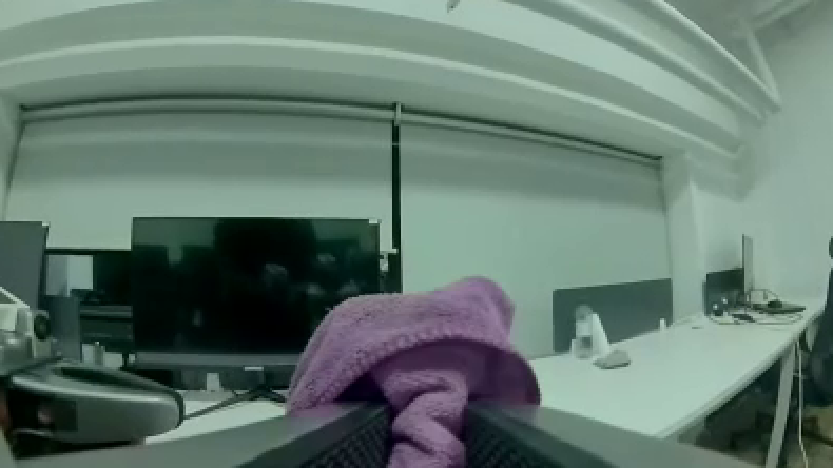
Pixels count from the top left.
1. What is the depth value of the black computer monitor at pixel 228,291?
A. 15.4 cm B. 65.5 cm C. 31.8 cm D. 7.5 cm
B.
